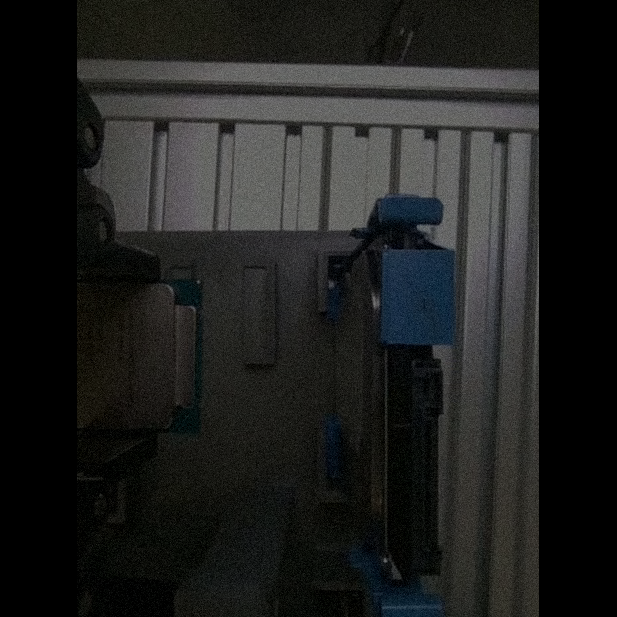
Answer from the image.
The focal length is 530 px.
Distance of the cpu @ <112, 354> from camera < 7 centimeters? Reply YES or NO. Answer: NO
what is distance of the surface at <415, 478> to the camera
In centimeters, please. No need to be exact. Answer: From the viewpoint of this photo, the surface at <415, 478> is 15 centimeters away.
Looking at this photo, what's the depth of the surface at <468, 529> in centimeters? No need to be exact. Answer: Along the camera's viewing axis, the surface at <468, 529> is 30 centimeters out.
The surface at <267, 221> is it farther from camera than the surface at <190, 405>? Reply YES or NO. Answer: YES
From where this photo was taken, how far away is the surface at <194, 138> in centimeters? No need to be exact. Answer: The distance from the camera to the surface at <194, 138> is 31 centimeters.
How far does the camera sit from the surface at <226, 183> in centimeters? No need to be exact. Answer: The distance between the camera and the surface at <226, 183> comes out to 31 centimeters.
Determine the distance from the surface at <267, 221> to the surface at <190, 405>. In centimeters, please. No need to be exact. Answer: Between the surface at <267, 221> and the surface at <190, 405>, the distance is 18 centimeters.
